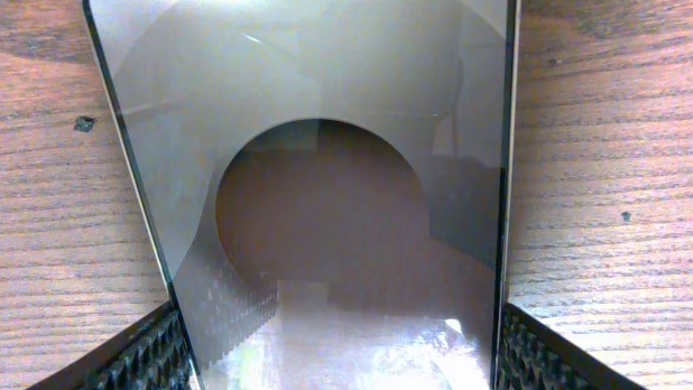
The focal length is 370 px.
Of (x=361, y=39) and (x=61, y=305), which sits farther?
(x=61, y=305)

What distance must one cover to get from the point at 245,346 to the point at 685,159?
0.114 m

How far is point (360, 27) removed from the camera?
0.070m

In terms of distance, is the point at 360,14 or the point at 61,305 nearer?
the point at 360,14

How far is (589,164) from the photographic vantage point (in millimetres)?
81

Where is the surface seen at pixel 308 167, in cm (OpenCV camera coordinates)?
(-0.8, -0.6, 8.0)

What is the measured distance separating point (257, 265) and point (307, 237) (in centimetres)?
1.5

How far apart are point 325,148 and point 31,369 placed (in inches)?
4.26

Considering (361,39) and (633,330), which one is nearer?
(361,39)

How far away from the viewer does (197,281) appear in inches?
3.53

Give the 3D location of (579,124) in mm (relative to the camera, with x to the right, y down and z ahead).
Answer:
(50, -15, 78)

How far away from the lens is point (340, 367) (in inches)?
3.78

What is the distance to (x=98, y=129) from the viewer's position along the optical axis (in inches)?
3.16

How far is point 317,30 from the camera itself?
0.070m

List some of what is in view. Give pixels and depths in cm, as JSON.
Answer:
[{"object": "phone", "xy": [323, 160], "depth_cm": 7.9}]

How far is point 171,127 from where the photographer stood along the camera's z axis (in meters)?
0.078

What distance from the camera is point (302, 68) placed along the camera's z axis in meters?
0.073

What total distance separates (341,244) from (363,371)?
0.037 m
